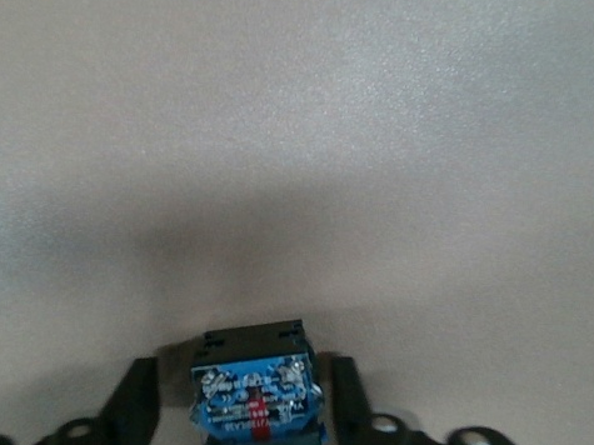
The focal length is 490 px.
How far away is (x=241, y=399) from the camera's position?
0.132 meters

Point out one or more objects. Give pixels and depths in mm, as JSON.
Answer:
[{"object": "tiny push button", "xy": [253, 400], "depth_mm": 132}, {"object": "brown table mat", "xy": [274, 89], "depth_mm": 147}]

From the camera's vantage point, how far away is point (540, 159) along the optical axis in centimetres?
15.3

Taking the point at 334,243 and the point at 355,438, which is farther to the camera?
the point at 334,243

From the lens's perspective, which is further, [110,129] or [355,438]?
[110,129]

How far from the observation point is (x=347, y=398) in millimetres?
132

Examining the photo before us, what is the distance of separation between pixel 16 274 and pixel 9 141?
0.043 metres

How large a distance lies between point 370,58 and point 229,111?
0.046 metres

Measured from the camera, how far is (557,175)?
15.4 cm

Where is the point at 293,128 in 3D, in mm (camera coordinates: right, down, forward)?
(-1, -29, 149)

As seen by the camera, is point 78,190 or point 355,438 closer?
point 355,438

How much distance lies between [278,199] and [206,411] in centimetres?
6.5

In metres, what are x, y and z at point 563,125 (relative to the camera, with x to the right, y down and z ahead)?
(0.083, -0.030, 0.152)

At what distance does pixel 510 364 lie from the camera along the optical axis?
0.529ft

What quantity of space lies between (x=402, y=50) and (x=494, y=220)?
6.1 cm

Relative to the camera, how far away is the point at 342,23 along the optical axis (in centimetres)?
14.5

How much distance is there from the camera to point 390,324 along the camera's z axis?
158 mm

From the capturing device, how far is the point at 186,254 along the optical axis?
153mm
